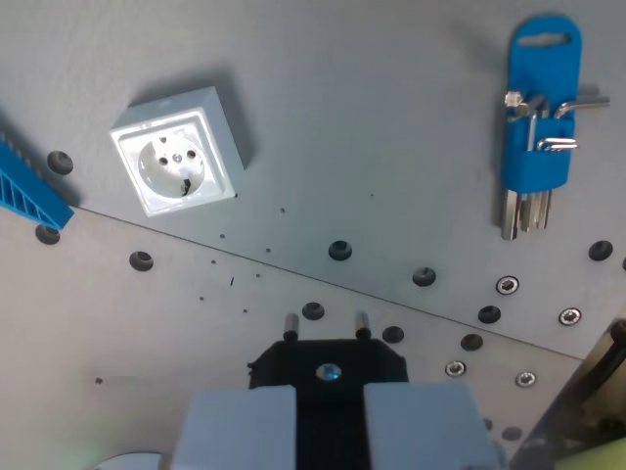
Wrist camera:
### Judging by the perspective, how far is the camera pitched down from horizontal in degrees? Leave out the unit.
62

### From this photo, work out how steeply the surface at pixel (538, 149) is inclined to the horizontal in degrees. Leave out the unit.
14

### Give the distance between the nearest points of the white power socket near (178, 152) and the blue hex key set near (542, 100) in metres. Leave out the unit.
0.17

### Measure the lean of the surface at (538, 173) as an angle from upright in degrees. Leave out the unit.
74

